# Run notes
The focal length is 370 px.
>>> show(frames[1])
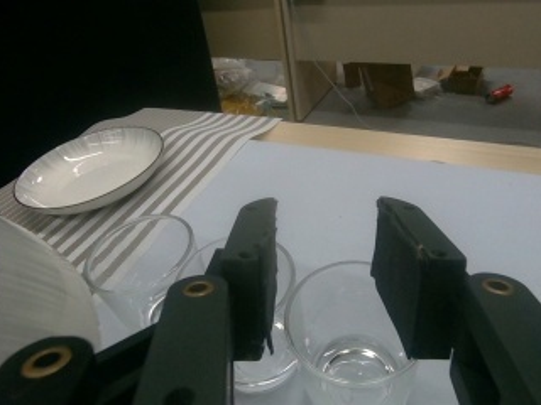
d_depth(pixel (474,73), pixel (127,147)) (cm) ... 139.1
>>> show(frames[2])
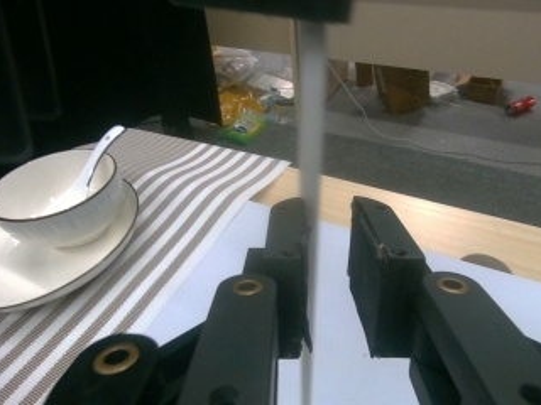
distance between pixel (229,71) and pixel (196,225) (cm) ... 205.3
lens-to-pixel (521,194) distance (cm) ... 129.8
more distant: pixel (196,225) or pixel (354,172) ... pixel (354,172)
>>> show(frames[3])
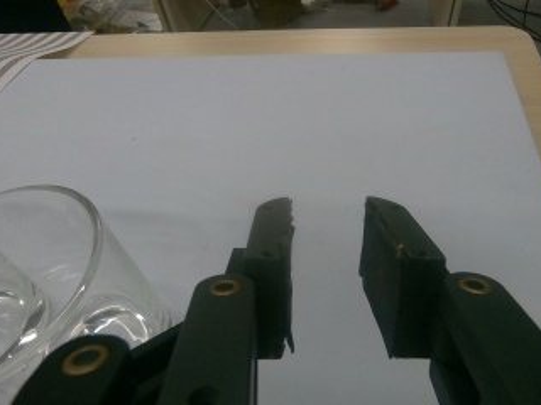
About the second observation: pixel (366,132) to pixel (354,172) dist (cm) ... 32.8
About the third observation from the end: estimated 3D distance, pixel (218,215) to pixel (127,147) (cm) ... 22.4
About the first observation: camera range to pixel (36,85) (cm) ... 90.0
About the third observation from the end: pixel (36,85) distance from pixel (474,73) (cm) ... 200.6
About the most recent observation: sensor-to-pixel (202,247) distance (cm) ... 21.6
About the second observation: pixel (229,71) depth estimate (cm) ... 226.8
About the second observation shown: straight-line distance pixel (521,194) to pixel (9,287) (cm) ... 150.9
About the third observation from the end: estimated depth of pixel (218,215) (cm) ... 40.3
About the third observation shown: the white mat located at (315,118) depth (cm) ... 27.4
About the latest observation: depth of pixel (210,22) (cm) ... 194.4
